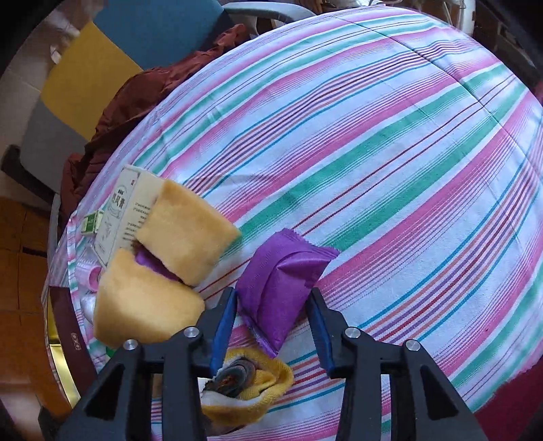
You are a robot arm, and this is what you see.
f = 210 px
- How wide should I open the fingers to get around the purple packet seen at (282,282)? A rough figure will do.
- 4cm.
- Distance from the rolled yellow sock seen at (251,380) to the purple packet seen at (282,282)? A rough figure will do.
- 6cm.
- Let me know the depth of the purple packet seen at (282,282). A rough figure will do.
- 10cm.
